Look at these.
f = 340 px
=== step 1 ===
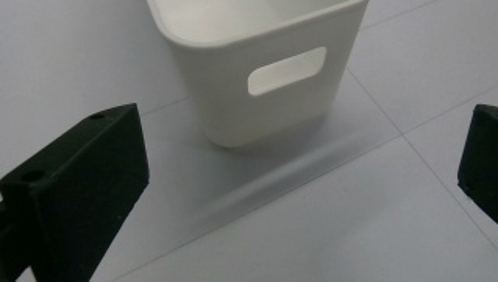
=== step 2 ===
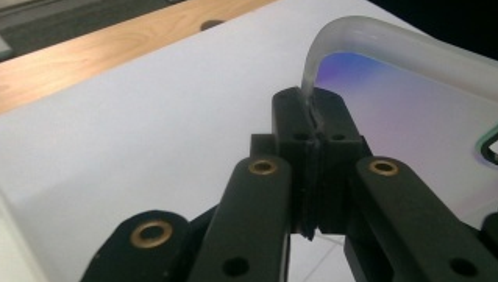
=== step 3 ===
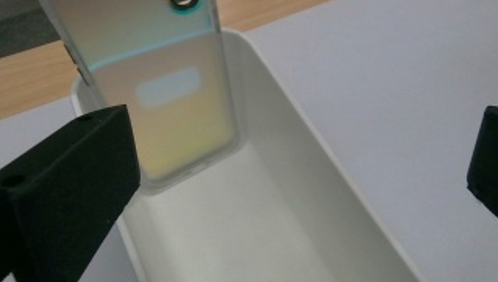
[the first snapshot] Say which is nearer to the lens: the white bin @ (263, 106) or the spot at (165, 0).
The white bin @ (263, 106)

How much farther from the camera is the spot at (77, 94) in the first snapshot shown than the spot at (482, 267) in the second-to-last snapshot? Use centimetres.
19.5 cm

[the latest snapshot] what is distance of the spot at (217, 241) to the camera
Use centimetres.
22.4 cm

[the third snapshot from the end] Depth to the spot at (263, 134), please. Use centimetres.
20.7 cm

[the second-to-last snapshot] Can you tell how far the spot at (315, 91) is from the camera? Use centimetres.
12.2 cm

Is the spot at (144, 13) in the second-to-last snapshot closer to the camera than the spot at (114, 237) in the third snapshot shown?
No

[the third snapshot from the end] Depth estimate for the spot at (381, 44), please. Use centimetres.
25.3 cm

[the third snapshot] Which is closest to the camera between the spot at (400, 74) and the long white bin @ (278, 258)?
The long white bin @ (278, 258)

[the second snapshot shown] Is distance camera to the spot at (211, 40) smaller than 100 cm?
Yes

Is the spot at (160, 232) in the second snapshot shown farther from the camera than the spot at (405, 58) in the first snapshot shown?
No

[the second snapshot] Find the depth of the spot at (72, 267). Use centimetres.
25.0 cm

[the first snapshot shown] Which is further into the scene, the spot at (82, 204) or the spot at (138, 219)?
The spot at (138, 219)

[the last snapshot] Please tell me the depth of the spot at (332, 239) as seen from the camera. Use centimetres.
19.3 cm

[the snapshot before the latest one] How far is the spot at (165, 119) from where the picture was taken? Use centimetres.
35.1 cm

